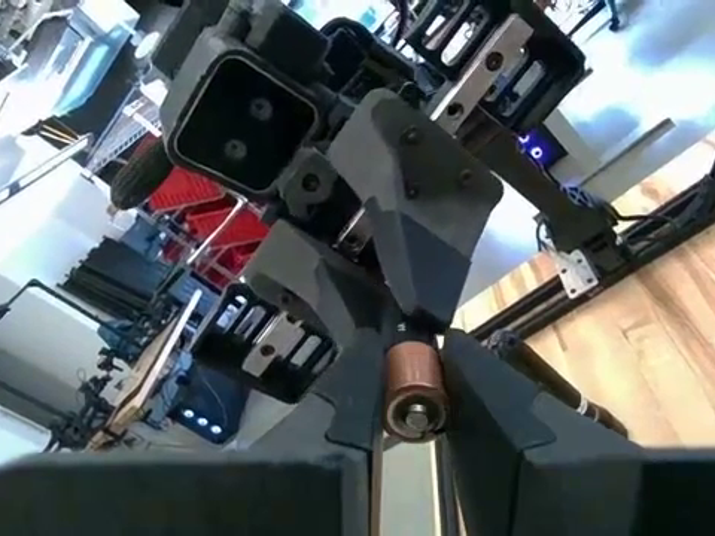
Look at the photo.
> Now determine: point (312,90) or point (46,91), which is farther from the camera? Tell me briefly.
Point (46,91) is farther.
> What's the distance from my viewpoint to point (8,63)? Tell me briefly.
Estimated at 4.00 m.
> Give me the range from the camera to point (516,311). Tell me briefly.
About 0.97 m.
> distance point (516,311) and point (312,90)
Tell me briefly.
Around 0.86 m, point to point.
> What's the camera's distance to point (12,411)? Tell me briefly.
About 3.84 m from the camera.
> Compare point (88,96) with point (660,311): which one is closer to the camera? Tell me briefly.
The nearer one is point (660,311).
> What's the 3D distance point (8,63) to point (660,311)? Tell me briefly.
Roughly 4.99 m in a straight line.
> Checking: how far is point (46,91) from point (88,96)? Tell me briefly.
I get 0.32 m.
